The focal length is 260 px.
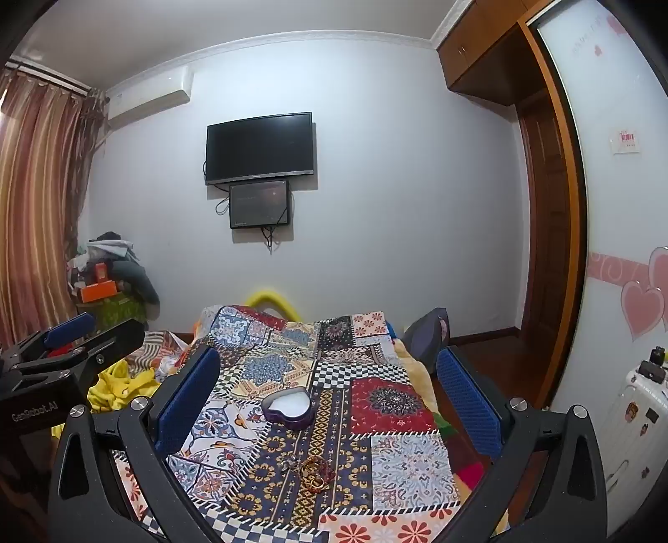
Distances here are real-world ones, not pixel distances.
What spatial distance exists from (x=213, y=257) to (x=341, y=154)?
110.0 centimetres

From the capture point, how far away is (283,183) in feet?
4.96

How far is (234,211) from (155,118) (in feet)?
3.80

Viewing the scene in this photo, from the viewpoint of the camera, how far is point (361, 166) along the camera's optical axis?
5.124ft

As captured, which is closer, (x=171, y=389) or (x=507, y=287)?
(x=171, y=389)

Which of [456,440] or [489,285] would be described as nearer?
[456,440]

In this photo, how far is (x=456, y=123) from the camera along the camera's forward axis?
1497 mm

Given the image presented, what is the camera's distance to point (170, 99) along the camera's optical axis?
1.35 m

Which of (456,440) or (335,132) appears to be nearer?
(456,440)

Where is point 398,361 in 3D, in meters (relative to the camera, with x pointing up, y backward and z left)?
(-0.255, -0.731, -0.221)

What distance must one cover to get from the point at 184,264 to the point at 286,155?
3.389 ft

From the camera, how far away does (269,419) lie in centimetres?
43.2

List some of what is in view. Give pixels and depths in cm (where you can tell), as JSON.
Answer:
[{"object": "white suitcase", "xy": [634, 422]}, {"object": "bracelets", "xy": [318, 472]}, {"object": "dark bag", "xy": [430, 334], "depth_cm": 149.4}, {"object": "wardrobe door", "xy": [617, 200]}]

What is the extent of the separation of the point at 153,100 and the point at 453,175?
231.4 centimetres

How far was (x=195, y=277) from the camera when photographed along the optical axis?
65.95 inches

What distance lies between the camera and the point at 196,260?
65.14 inches

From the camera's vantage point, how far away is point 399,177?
157.5cm

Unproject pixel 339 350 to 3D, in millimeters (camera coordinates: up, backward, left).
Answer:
(-261, -885, -49)
